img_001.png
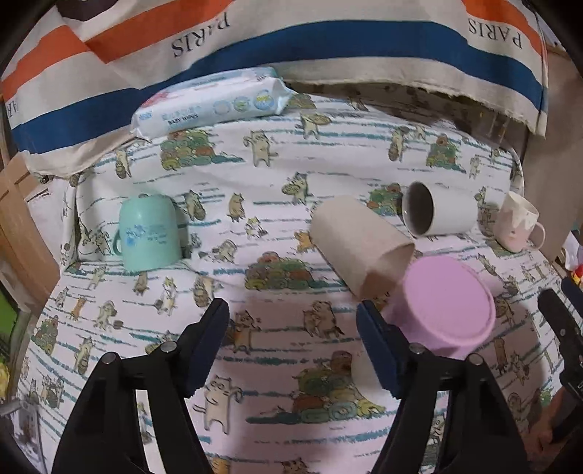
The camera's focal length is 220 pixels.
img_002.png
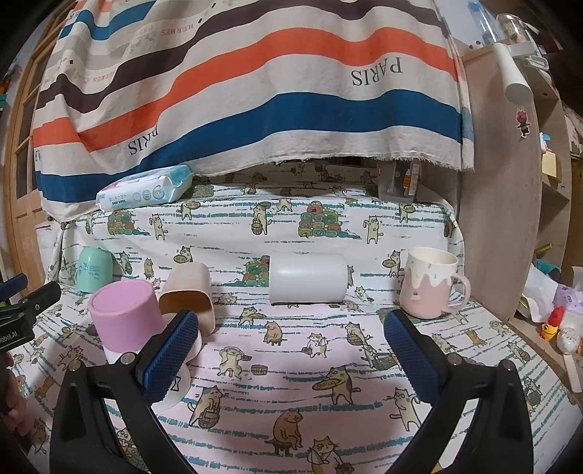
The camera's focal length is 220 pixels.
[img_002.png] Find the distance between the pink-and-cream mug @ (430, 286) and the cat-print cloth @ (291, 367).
around 207 millimetres
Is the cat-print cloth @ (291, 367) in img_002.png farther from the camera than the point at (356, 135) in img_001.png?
no
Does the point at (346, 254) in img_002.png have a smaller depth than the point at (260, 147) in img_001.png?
no
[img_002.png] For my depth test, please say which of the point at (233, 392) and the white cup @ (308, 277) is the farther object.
the white cup @ (308, 277)
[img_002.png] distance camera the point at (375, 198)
around 420 millimetres
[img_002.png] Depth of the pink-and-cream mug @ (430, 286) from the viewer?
around 260 millimetres
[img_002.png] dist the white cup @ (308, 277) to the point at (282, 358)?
around 119 millimetres
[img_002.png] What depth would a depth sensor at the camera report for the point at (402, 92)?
around 256 millimetres
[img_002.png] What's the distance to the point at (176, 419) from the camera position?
around 132 millimetres
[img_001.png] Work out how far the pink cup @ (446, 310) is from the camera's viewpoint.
around 88 millimetres
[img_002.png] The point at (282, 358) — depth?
around 221 millimetres
